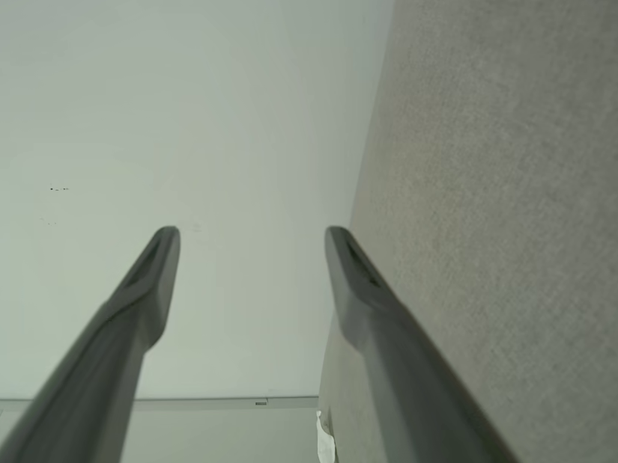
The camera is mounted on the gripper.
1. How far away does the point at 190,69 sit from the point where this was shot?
21.2 inches
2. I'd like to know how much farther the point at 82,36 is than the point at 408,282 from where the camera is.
6.7 inches
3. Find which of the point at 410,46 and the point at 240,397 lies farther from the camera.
the point at 240,397
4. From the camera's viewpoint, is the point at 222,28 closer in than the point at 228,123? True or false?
true
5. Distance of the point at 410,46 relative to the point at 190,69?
14.2 inches
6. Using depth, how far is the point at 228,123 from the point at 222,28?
5.7 inches
